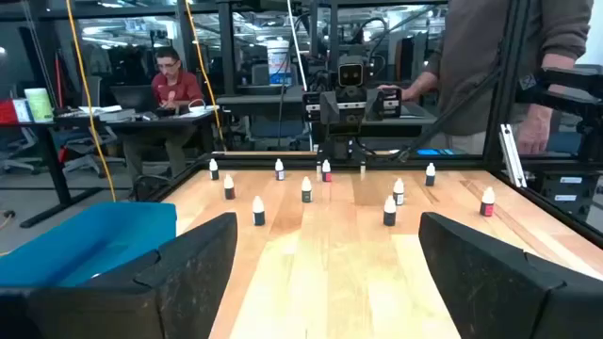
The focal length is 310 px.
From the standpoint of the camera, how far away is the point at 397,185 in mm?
567

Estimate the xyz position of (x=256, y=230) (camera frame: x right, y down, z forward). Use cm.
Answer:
(-7.6, 9.3, 49.0)

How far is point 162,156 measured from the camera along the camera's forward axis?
2.504 m

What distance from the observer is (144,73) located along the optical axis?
3228 millimetres

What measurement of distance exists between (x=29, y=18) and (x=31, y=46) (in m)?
0.333

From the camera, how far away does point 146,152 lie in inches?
89.42

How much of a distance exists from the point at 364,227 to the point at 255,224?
0.177m

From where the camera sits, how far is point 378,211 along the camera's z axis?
540 mm

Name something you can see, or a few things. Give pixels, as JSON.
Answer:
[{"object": "person", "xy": [490, 56]}]

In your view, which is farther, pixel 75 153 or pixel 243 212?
pixel 75 153

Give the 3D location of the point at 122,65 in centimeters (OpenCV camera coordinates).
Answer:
(-192.1, -113.5, 320.5)

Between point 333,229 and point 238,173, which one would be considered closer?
point 333,229

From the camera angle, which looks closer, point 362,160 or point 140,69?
point 362,160

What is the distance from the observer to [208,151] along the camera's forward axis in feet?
6.803

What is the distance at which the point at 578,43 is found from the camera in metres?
0.744

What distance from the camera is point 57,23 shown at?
307.4 centimetres

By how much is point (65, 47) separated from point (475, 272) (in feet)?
13.763

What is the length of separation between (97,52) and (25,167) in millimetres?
1339
